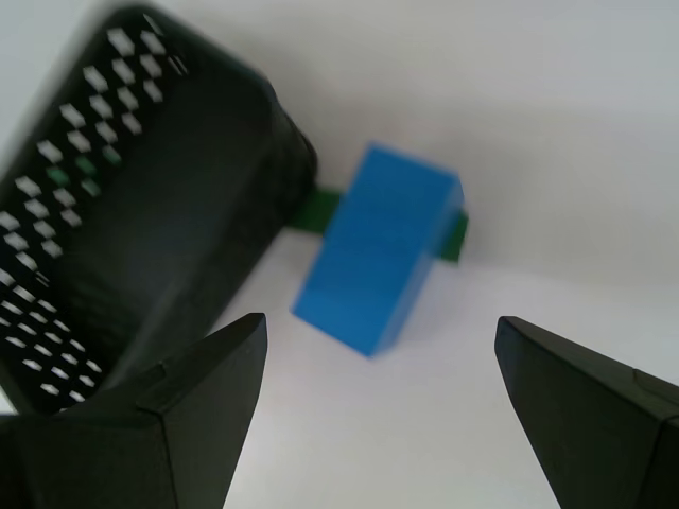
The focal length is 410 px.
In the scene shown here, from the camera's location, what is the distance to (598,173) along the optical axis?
167 millimetres

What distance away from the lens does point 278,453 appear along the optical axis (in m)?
0.202

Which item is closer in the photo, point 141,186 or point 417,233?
point 417,233

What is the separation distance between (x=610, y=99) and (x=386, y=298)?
12.5 centimetres

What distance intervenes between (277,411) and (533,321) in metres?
0.127

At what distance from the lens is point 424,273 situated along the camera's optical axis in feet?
0.571

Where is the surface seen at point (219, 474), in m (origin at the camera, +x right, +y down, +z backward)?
(-0.024, 0.041, -0.077)

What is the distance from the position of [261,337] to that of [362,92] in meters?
0.148

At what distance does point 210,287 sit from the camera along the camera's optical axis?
18.7 cm

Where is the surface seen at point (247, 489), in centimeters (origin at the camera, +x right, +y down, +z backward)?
(-5.0, 11.7, -20.5)

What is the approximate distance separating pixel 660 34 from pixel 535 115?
0.054 meters

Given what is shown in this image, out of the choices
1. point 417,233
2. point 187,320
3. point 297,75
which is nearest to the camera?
point 417,233

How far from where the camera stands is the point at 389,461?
0.184m

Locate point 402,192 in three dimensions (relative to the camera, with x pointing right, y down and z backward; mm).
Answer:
(21, -24, -152)

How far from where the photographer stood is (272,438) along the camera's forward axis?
0.668 ft

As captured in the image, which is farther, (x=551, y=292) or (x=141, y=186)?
(x=141, y=186)

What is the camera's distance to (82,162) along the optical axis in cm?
24.6

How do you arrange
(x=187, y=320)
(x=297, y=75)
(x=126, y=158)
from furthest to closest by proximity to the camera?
(x=126, y=158) > (x=297, y=75) > (x=187, y=320)

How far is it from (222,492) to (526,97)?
0.184m

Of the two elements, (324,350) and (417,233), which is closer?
(417,233)

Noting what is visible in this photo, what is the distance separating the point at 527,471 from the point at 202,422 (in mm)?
151

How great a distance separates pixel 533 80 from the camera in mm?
178

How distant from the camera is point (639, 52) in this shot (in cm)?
16.6
